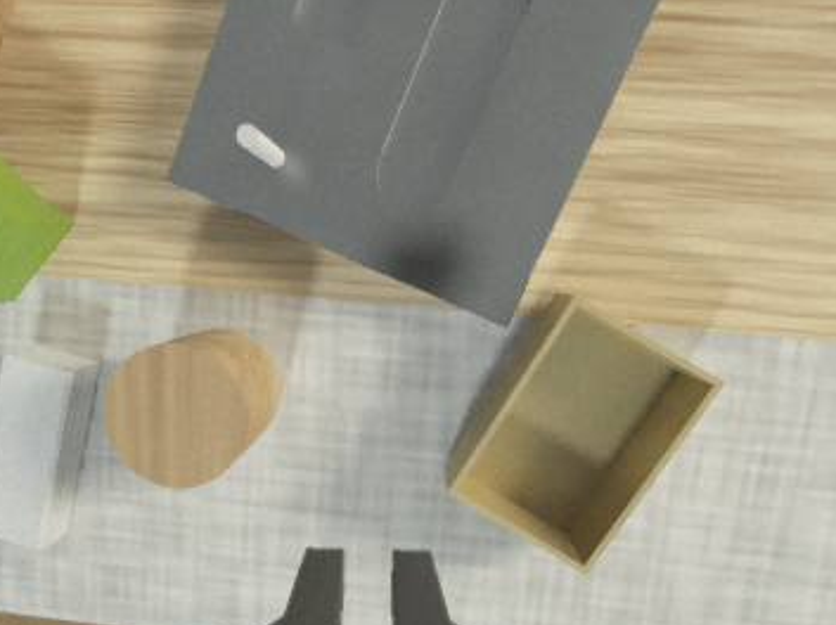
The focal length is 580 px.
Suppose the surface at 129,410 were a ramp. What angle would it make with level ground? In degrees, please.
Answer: 0
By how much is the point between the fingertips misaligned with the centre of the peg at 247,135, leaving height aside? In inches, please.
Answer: 3.9
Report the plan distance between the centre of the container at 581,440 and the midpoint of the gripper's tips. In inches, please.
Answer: 2.3
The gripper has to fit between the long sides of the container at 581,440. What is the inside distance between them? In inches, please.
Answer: 1.7
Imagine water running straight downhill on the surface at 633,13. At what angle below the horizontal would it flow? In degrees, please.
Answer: 0
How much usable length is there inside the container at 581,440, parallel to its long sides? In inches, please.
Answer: 2.5
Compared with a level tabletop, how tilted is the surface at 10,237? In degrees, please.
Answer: 90
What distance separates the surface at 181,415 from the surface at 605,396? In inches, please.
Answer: 5.0
